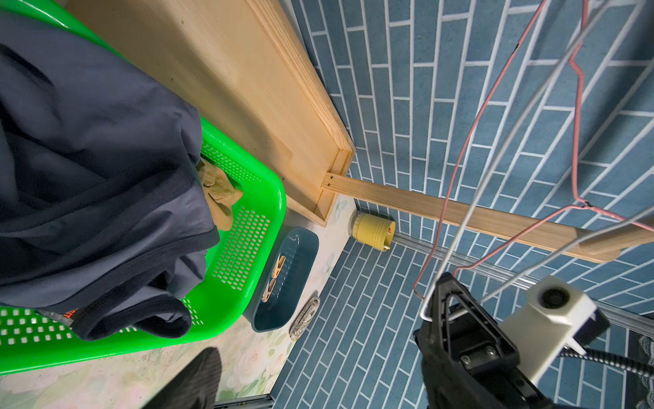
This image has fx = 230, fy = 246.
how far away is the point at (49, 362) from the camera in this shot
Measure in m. Estimated at 0.208 m.
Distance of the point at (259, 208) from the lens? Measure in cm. 41.7 cm.
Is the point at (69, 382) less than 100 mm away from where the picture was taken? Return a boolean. False
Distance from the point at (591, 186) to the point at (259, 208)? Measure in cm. My estimate is 61.0 cm.
